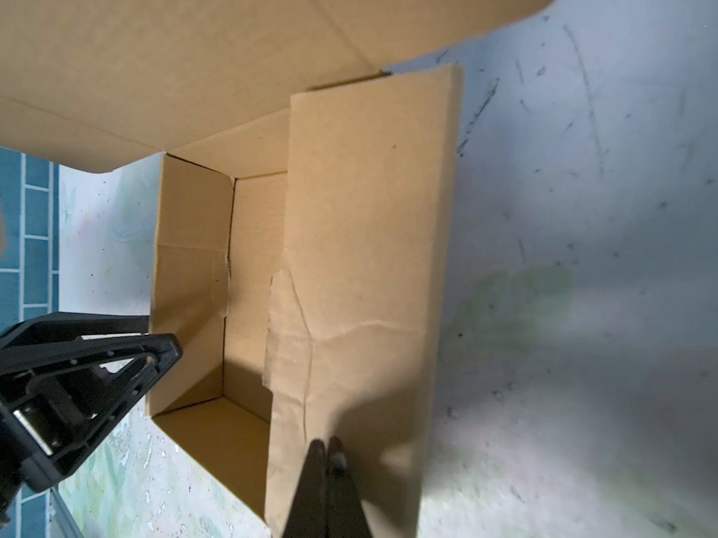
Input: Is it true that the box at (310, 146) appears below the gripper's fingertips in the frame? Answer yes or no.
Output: No.
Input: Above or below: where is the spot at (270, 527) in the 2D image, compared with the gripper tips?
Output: Below.
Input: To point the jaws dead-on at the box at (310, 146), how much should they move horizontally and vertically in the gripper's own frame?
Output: 0.4 centimeters to the left, then 8.0 centimeters up.
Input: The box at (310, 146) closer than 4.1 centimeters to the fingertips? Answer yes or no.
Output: No.
